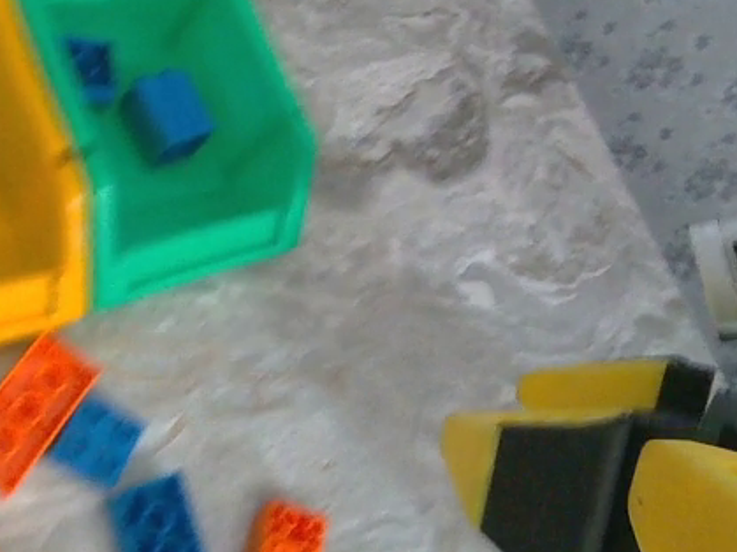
Does the end effector need a leftward or rightward shift to align with the blue four-stud lego at (90,57)? Answer: left
Self-check: in my camera frame, up or down to aim at the small blue brick at (153,526)? Answer: down
Camera distance of the small blue brick at (153,526)? Answer: roughly 12 inches
how far left-right is the small blue brick at (153,526) relative to the hand Answer: 2 inches left
